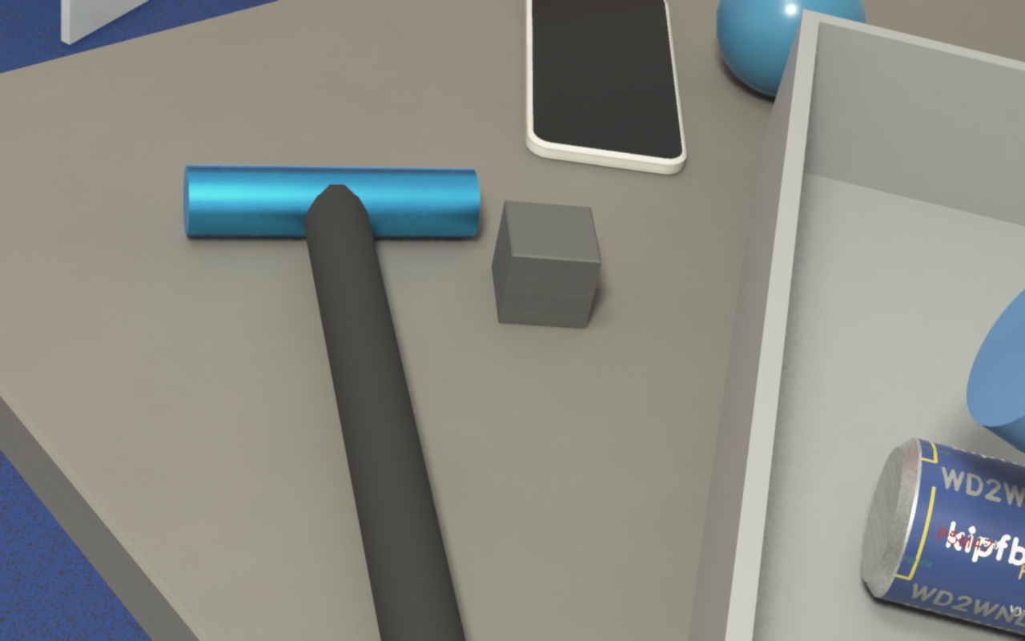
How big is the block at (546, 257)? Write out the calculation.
True size ~ 4.5 cm
Endpoints: (541, 325), (551, 204)
Size in the image = sqrt((551 - 541)**2 + (325 - 204)**2) = 121 px
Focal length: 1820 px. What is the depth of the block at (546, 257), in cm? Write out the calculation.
Distance = focal length * true size / size in the image = 1820 * 4.5 / 121 = 67.7 cm
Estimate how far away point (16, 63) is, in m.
2.261
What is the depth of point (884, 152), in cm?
76.9
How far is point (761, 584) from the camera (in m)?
0.594
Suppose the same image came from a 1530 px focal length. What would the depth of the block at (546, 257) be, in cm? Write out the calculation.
Distance = focal length * true size / size in the image = 1530 * 4.5 / 121 = 56.9 cm
